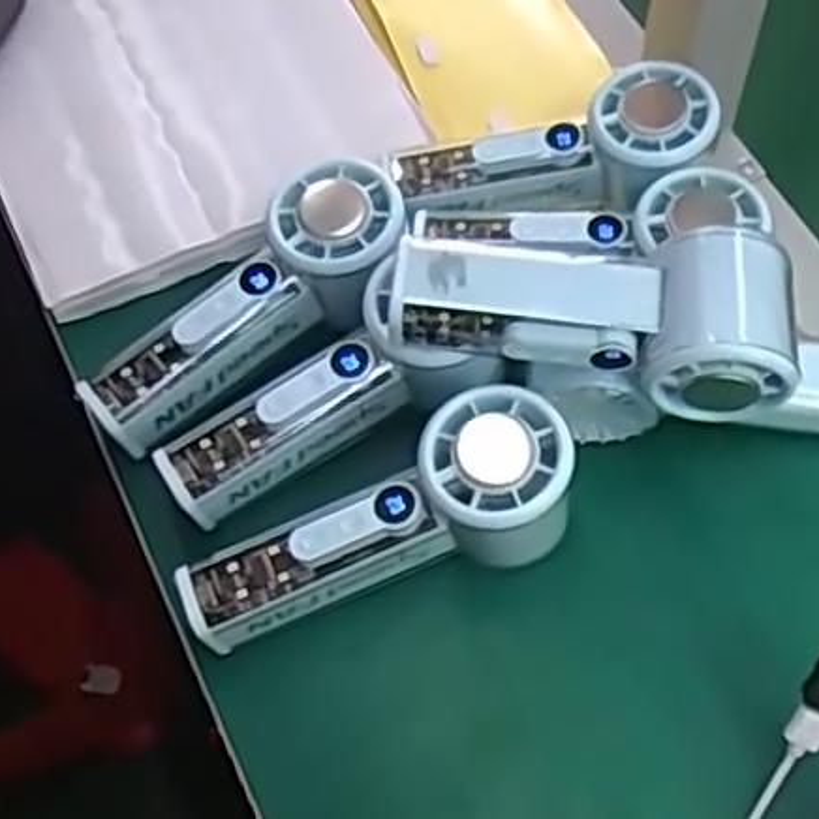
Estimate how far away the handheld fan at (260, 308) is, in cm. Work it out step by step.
Opposite edges: (122, 448), (396, 184)
Actual size ≈ 15.7 cm
Size in pixels = √((396 - 122)² + (448 - 184)²) = 380 px
Focal length ≈ 1110 px
Depth = focal length · actual size / size in pixels = 1110 · 15.7 / 380 = 45.9 cm
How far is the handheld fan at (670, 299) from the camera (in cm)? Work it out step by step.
Opposite edges: (401, 331), (792, 316)
Actual size ≈ 15.1 cm
Size in pixels = √((792 - 401)² + (331 - 316)²) = 391 px
Depth = focal length · actual size / size in pixels = 1110 · 15.1 / 391 = 42.9 cm
